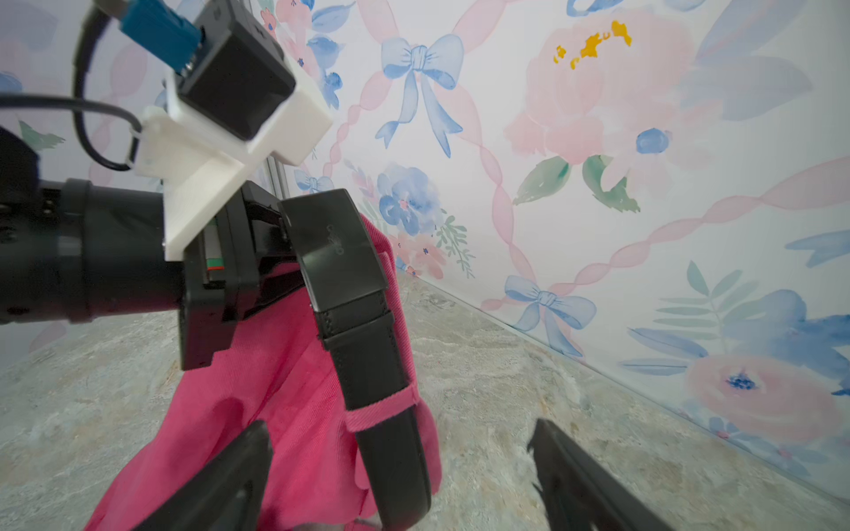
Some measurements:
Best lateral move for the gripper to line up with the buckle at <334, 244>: left.
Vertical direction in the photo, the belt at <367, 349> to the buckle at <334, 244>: up.
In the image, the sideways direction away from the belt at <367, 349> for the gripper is right.
